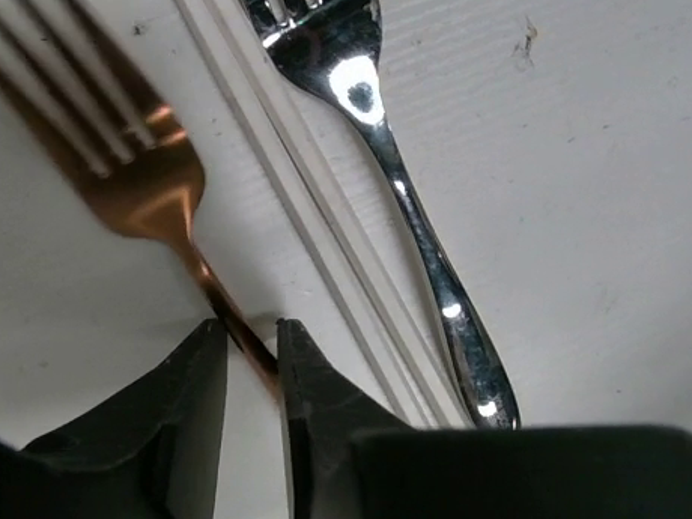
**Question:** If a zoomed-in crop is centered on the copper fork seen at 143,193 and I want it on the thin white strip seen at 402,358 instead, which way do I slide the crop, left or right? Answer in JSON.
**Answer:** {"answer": "right"}

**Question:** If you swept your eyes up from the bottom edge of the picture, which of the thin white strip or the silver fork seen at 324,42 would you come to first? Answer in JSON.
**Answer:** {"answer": "the thin white strip"}

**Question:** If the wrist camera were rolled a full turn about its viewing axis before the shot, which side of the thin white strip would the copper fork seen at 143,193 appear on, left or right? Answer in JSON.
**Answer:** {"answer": "left"}

